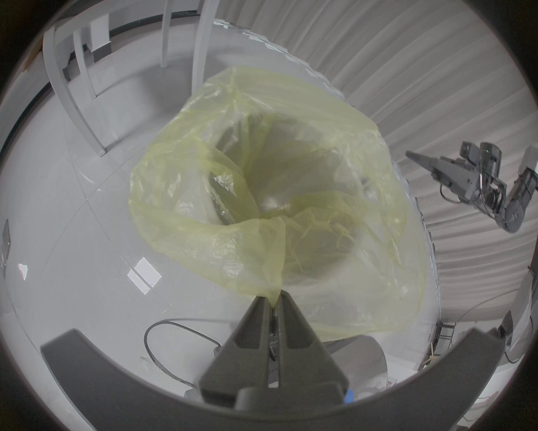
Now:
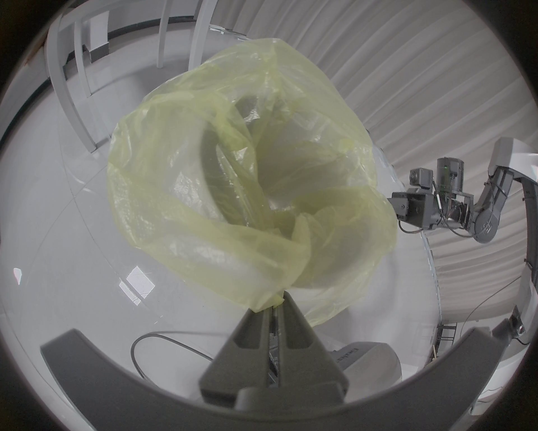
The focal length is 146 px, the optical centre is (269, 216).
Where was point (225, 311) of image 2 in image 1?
[228, 300]
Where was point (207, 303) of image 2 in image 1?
[213, 292]
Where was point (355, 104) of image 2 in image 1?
[359, 97]
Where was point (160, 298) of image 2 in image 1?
[171, 289]
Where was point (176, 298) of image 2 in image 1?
[185, 288]
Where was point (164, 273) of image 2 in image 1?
[174, 266]
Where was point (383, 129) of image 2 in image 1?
[387, 123]
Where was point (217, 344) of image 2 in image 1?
[221, 330]
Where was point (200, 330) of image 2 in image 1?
[207, 316]
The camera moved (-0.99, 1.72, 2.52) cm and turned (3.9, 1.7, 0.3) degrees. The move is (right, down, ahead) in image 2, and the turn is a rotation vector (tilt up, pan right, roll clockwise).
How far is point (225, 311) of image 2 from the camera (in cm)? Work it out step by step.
In image 1: (228, 300)
Lens distortion: too large to triangulate
Depth ≈ 26.8 cm
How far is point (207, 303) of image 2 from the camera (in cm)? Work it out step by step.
In image 1: (213, 292)
Lens distortion: too large to triangulate
Depth ≈ 25.9 cm
